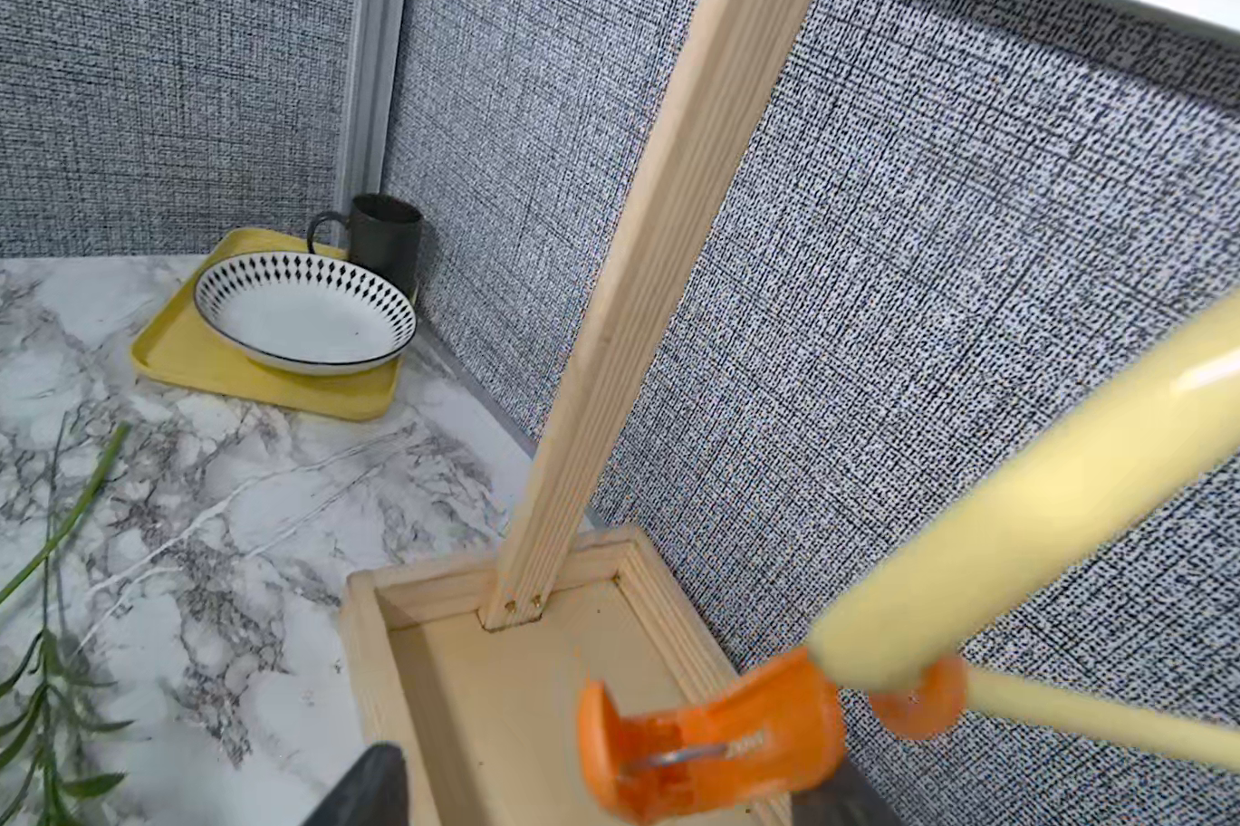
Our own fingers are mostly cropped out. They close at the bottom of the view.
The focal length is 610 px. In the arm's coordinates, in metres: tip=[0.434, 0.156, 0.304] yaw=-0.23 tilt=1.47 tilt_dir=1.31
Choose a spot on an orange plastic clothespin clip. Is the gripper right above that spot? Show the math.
Orange plastic clothespin clip: pixel (773, 738)
Spot straight below the gripper: (602, 782)
Gap right in the image ≈ 0.016 m
Gap up in the image ≈ -0.003 m
Image right, in the arm's axes = (cos(yaw), sin(yaw)) = (cos(-0.23), sin(-0.23)) = (0.974, -0.228)
Image up, in the arm's axes = (-sin(yaw), cos(yaw)) = (0.228, 0.974)
Move = gap right × image right + gap up × image up = 0.016 × (0.974, -0.228) + (-0.003) × (0.228, 0.974) = (0.015, -0.007) m
Goal = tip + move = (0.434, 0.156) + (0.015, -0.007) = (0.449, 0.149) m
Length of the move = √(0.015² + (-0.007)²) = 0.017 m
Lined up (within 0.02 m)? 0.017 < 0.02, so yes
